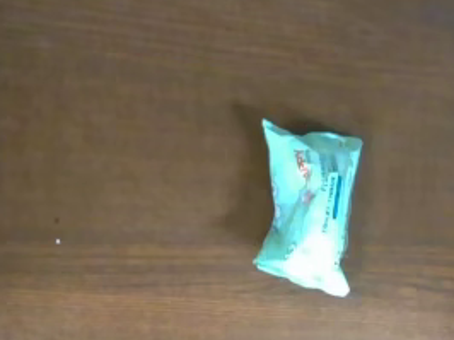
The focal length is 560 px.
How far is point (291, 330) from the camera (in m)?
0.43
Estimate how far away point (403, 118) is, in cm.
45.6
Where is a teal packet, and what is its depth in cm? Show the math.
Pixel: (314, 158)
Edges: (299, 284), (313, 134)
Apparent span = sqrt((313 - 299)**2 + (284 - 134)**2) = 151 px
Actual span ~ 11.2 cm
Distance = focal length * actual span / apparent span = 560 * 11.2 / 151 = 41.5 cm
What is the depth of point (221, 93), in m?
0.44
